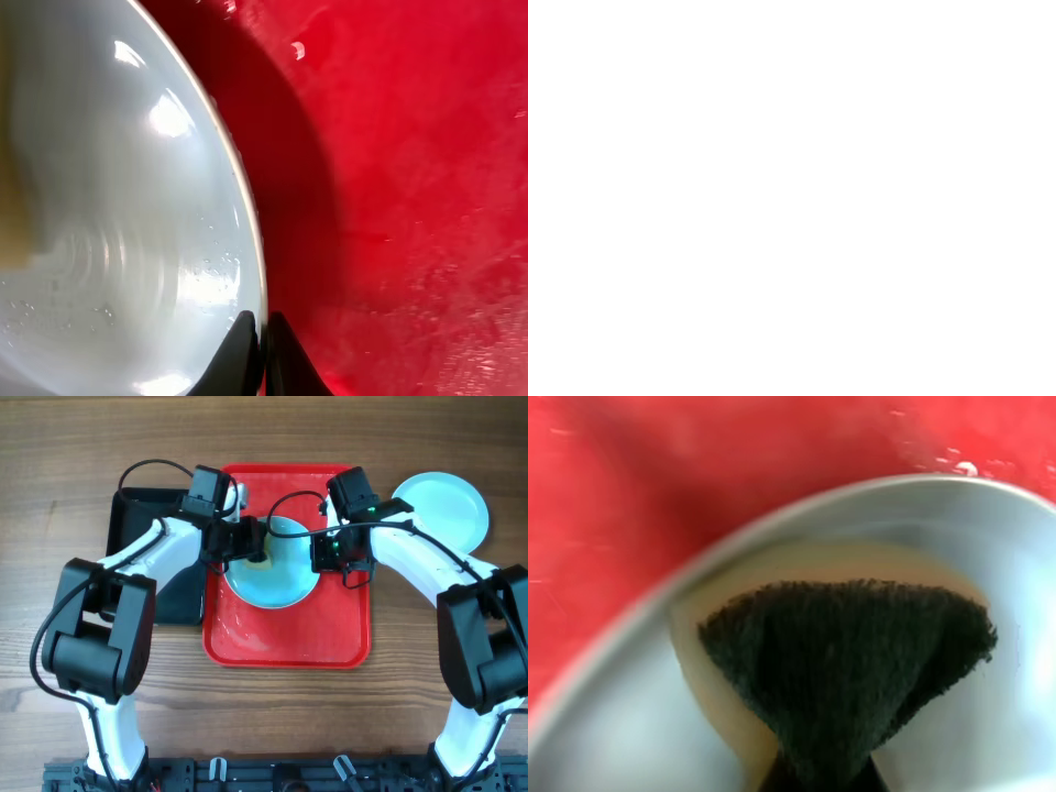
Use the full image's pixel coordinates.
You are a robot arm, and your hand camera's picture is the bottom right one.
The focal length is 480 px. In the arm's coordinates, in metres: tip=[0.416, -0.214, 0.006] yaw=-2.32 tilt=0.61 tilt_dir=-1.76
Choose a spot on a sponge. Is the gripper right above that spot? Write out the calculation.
Sponge: at (848, 665)
Going straight down, the gripper lands at: (788, 741)
Error right in the picture: about -0.002 m
Error up in the picture: about 0.024 m
Picture right, in the arm's axes = (cos(yaw), sin(yaw)) = (cos(-2.32), sin(-2.32)) = (-0.681, -0.732)
Picture up, in the arm's axes = (-sin(yaw), cos(yaw)) = (0.732, -0.681)
Move = error right * picture right + error up * picture up = -0.002 * (-0.681, -0.732) + 0.024 * (0.732, -0.681) = (0.019, -0.015) m
Target = tip + move = (0.416, -0.214) + (0.019, -0.015) = (0.435, -0.229) m
Distance to move = sqrt(0.019^2 + (-0.015)^2) = 0.024 m
Lined up (within 0.02 m)? 0.024 >= 0.02, so no
